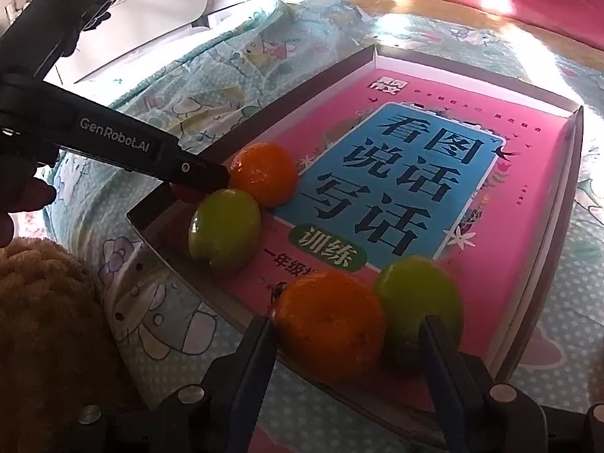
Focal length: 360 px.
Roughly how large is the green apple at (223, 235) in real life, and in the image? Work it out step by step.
Real size ~ 4.5 cm
Endpoints: (212, 269), (239, 190)
Apparent size = sqrt((239 - 212)**2 + (269 - 190)**2) = 83 px
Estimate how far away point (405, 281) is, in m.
0.148
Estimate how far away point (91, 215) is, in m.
0.241
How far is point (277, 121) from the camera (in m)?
0.283
